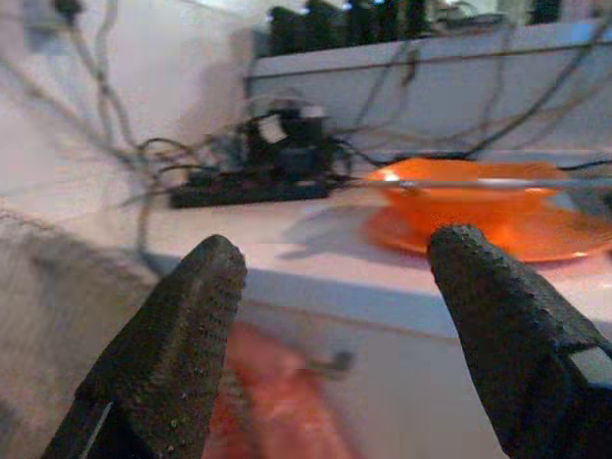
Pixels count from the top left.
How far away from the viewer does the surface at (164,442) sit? 6.1 centimeters
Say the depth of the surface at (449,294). 9.5 centimeters
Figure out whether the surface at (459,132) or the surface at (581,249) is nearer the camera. the surface at (581,249)
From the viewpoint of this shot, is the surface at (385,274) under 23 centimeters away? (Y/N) N
